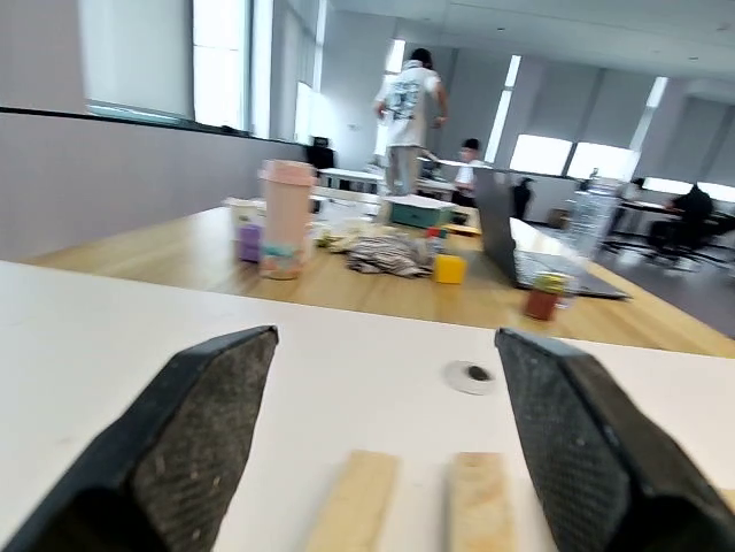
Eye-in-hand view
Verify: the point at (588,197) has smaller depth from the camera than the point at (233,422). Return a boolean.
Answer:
False
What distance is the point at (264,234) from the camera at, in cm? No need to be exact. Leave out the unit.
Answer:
53
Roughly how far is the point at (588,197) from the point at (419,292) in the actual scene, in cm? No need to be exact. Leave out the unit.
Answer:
32
